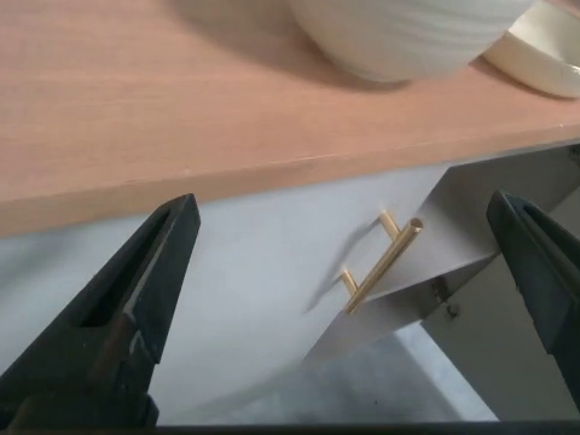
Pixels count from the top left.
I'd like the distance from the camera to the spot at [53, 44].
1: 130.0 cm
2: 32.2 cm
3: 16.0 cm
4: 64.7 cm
3

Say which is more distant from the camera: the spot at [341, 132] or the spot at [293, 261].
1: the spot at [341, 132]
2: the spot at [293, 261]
2

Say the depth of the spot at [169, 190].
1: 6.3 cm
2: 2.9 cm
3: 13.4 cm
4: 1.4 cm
3

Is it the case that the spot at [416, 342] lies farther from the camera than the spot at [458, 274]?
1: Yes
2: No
1

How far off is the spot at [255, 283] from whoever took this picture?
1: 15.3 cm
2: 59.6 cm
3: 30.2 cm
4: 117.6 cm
3

